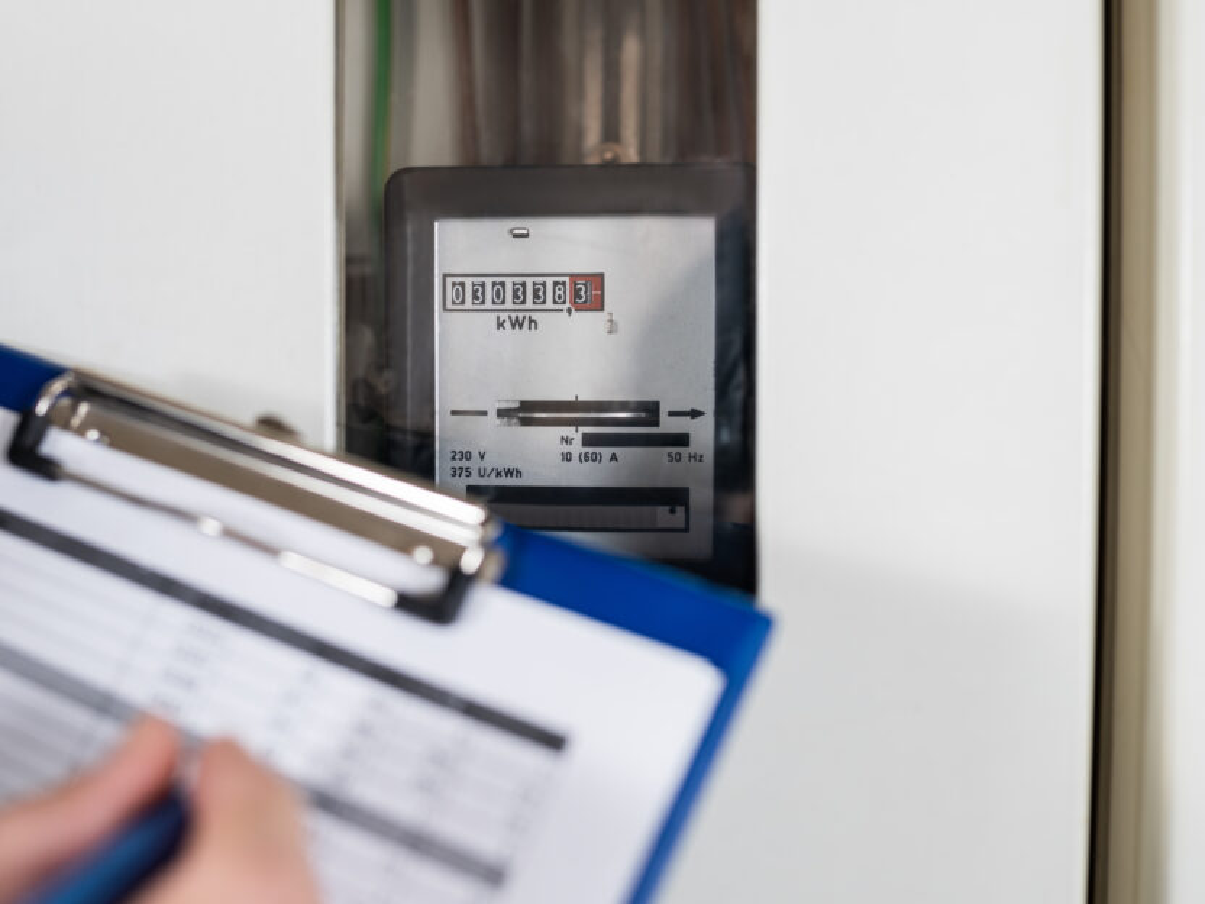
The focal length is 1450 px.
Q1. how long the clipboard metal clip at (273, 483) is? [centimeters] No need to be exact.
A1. 13 cm

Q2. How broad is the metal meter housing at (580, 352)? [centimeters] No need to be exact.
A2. 13 cm

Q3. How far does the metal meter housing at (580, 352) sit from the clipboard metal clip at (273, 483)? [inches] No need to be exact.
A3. 4 in

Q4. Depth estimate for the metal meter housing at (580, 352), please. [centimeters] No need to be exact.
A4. 44 cm

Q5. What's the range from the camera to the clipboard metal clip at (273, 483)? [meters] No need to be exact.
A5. 0.39 m

